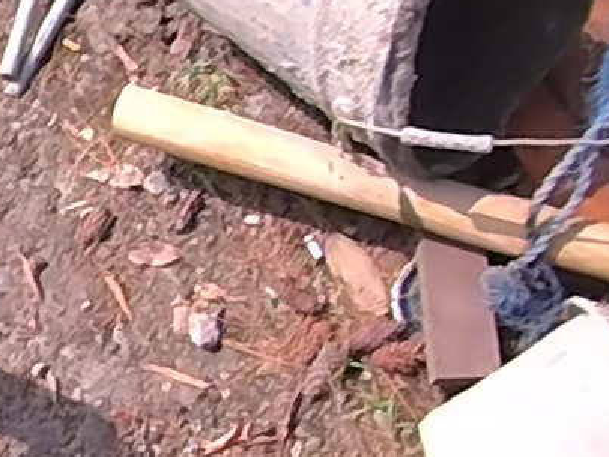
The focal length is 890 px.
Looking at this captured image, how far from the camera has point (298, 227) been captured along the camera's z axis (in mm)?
1023

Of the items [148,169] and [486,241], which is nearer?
[486,241]

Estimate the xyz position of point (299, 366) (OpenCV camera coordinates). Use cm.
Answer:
(-0.5, 14.9, 96.2)

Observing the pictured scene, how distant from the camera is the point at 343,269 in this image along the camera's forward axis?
39.98 inches

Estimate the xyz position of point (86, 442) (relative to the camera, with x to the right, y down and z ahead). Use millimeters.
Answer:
(-232, 228, 936)

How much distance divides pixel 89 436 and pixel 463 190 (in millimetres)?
474

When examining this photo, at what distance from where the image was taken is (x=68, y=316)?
982 mm

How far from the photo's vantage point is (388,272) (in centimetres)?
101.2

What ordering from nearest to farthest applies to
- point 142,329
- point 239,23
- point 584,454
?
point 584,454
point 239,23
point 142,329

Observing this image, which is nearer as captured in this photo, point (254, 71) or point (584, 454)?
point (584, 454)

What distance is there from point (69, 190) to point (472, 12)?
503 mm

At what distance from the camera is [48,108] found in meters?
1.07

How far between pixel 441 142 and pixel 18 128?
0.55m

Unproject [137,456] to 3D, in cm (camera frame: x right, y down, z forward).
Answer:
(-17.5, 23.9, 92.6)

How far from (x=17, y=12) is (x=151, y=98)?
275mm

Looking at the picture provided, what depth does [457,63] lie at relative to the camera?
1015mm

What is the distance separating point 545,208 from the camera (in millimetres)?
910

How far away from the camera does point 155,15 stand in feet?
3.60

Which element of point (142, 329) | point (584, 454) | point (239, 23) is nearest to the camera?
point (584, 454)

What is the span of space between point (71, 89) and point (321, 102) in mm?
365

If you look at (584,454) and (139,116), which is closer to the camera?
(584,454)

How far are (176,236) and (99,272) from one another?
0.314 feet

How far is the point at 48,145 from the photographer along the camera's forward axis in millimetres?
1054
